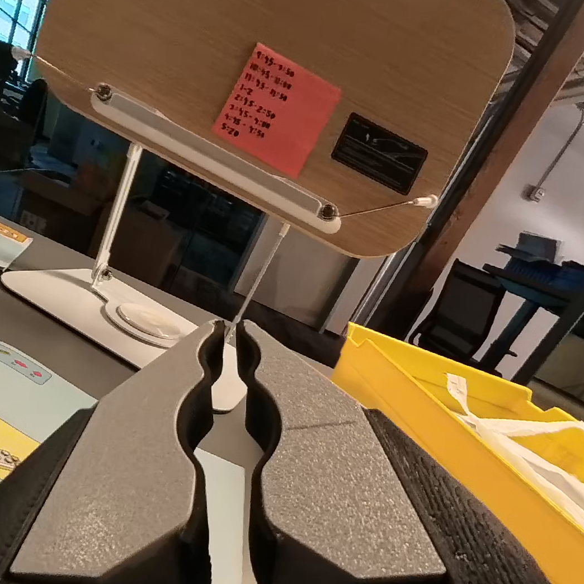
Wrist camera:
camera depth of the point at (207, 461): 0.263 meters
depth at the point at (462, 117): 0.413 meters
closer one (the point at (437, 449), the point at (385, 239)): the point at (437, 449)
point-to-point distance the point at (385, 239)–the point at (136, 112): 0.217 meters
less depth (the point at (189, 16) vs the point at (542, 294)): the point at (189, 16)
